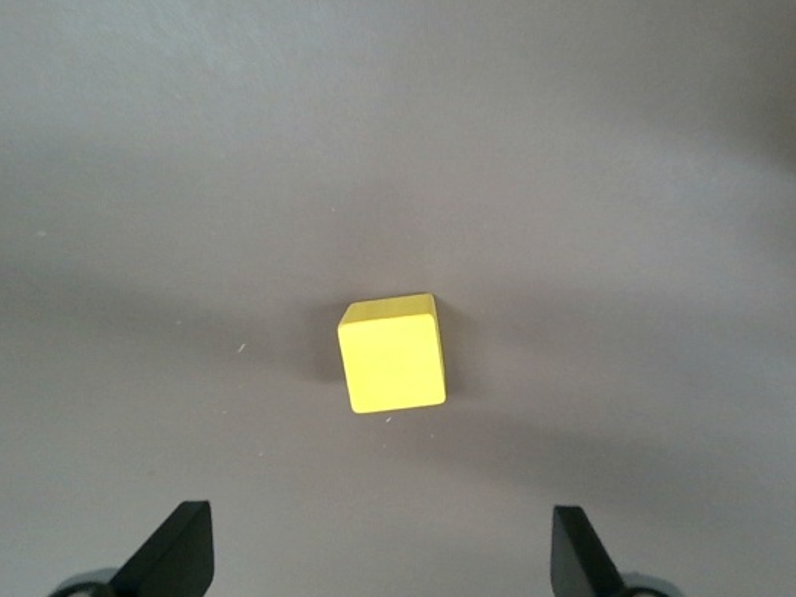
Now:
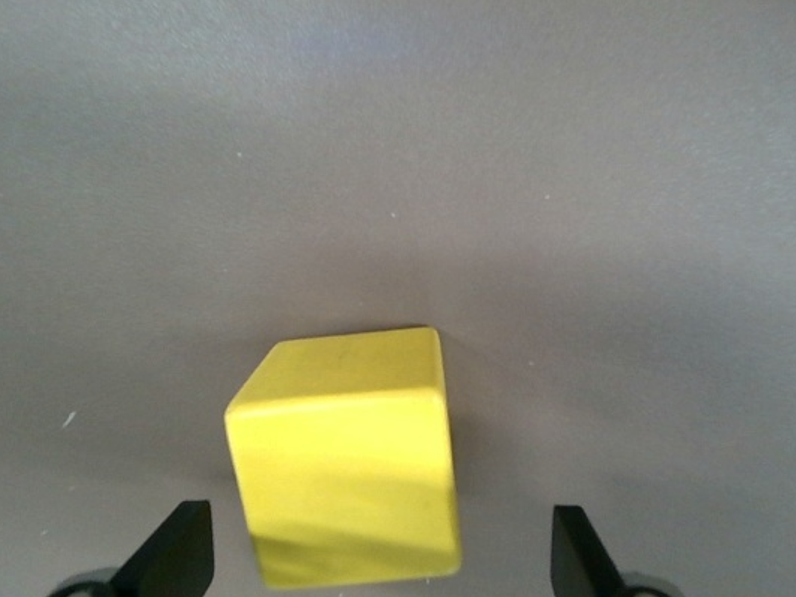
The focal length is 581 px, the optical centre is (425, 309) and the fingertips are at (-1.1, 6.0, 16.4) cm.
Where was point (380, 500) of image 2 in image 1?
[407, 368]
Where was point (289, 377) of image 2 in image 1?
[363, 313]
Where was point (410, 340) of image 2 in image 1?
[419, 298]
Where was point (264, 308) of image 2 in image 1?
[345, 286]
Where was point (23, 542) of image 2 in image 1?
[212, 418]
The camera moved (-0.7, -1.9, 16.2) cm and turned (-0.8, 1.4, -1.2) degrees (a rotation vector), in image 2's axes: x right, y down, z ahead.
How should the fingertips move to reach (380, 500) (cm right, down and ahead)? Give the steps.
In image 1: (407, 368)
Lens distortion: small
Corrected for the turn = (407, 368) rotated by (0.8, -1.4, 1.2) degrees = (392, 359)
Shift in y = 359 - 500 = -141 px
Pixels from centre = 359 - 309 = 50 px
Depth = (focal length · move down - pixels from centre · move ahead) / shift = (581 · (-1.9) - 50 · 16.2) / (-141) = (-1103.9 - 810) / (-141) = -1913.9 / (-141) = 13.6 cm
Right of the camera = (x - centre x) · depth / focal length = (380 - 425) · 13.6 / 581 = -1.1 cm
Down from the camera = (y - centre y) · depth / focal length = (500 - 309) · 13.6 / 581 = 4.5 cm
From the fingertips = (right, down, depth) - fingertips = (-1.1, 4.5, 13.6) - (-1.1, 6.0, 16.4) = (0.0, -1.5, -2.8) cm
Between the fingers? no
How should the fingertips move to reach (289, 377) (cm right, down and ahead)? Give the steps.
In image 1: (363, 313)
Lens distortion: small
Corrected for the turn = (363, 313) rotated by (0.8, -1.4, 1.2) degrees = (349, 303)
Shift in y = 303 - 377 = -74 px
Pixels from centre = 303 - 309 = -6 px
Depth = (focal length · move down - pixels from centre · move ahead) / shift = (581 · (-1.9) - (-6) · 16.2) / (-74) = (-1103.9 - (-97.2)) / (-74) = -1006.7 / (-74) = 13.6 cm
Right of the camera = (x - centre x) · depth / focal length = (289 - 425) · 13.6 / 581 = -3.2 cm
Down from the camera = (y - centre y) · depth / focal length = (377 - 309) · 13.6 / 581 = 1.6 cm
From the fingertips = (right, down, depth) - fingertips = (-3.2, 1.6, 13.6) - (-1.1, 6.0, 16.4) = (-2.1, -4.4, -2.8) cm
Between the fingers? no
